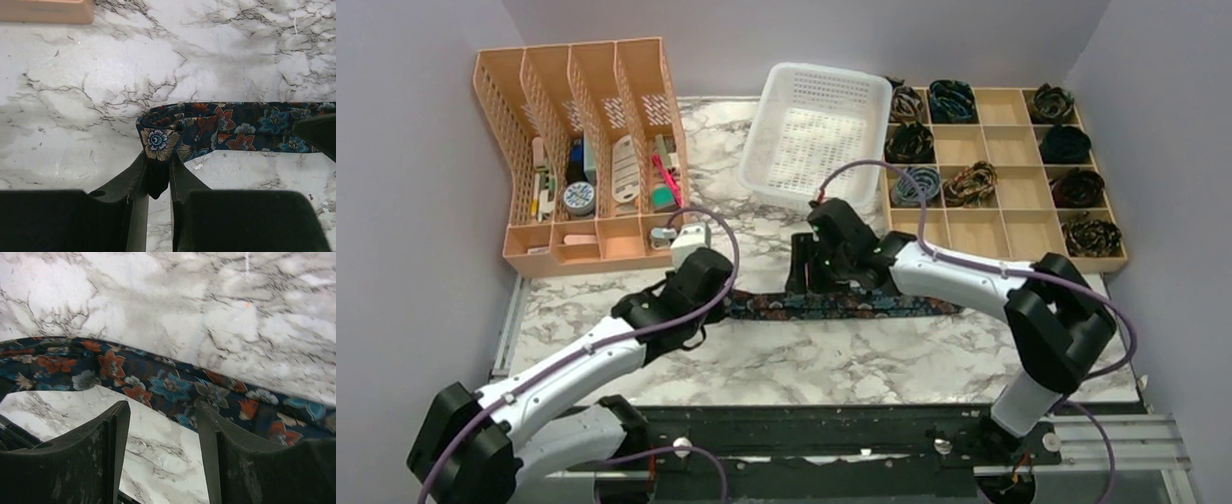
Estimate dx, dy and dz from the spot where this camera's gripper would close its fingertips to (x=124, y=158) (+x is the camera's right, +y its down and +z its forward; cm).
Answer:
(-4.2, 1.3, 6.9)

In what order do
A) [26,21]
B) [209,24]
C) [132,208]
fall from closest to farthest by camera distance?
[132,208] < [26,21] < [209,24]

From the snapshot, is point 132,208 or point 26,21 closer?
point 132,208

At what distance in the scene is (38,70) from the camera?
19.5cm

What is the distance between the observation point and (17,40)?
0.620 feet

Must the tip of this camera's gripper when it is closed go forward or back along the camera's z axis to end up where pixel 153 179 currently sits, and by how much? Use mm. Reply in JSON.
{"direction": "back", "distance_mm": 18}

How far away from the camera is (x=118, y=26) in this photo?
0.669 ft

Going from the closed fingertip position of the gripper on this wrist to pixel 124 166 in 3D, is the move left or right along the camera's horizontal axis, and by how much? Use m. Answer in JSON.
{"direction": "left", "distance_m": 0.041}

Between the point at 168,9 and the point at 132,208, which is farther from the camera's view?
the point at 168,9

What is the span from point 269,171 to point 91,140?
0.697 feet

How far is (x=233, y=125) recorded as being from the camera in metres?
0.222

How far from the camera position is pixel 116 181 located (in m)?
0.090

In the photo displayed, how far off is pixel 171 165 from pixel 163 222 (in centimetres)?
15.0

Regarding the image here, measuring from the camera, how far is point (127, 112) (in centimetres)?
21.4

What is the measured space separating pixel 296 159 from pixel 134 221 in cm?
25.6

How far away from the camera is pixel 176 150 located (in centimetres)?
13.3

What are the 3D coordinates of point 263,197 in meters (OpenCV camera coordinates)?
(0.015, 0.011, 0.033)

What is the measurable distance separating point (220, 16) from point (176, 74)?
80mm

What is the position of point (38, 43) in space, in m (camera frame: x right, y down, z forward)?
(-0.125, -0.080, 0.192)

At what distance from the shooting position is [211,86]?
228 millimetres

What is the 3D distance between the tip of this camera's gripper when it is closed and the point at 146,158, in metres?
0.024

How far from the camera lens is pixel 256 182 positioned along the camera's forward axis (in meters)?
0.251

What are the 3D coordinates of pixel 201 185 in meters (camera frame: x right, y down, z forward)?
(0.013, 0.023, 0.084)

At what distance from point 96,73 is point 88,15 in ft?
0.168

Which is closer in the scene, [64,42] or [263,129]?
[64,42]

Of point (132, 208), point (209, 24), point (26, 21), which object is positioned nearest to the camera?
point (132, 208)

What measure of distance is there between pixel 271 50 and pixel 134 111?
172mm
